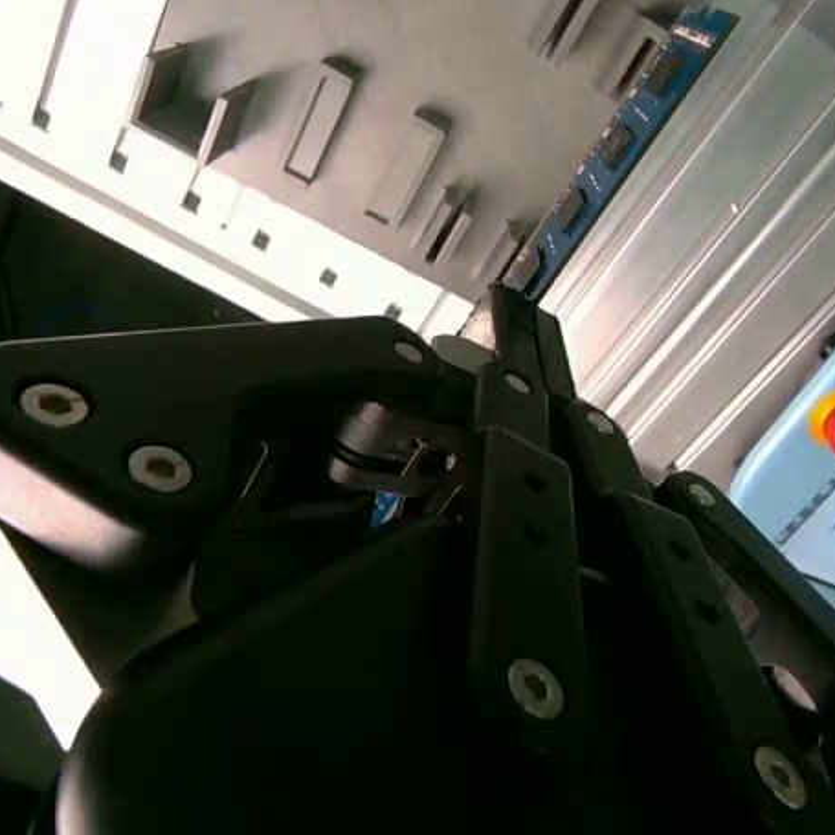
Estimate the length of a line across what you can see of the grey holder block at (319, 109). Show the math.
Actual span ≈ 5.3 cm
Edges: (292, 173), (337, 71)
Apparent span = √((337 − 292)² + (173 − 71)²) = 111 px
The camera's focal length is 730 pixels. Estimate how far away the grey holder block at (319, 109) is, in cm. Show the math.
Distance = focal length × actual span / apparent span = 730 × 5.3 / 111 = 34.9 cm
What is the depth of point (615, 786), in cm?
6.9
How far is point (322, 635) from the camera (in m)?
0.069
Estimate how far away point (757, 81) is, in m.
0.337
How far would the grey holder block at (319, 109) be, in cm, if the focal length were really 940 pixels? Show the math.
Distance = focal length × actual span / apparent span = 940 × 5.3 / 111 = 44.9 cm
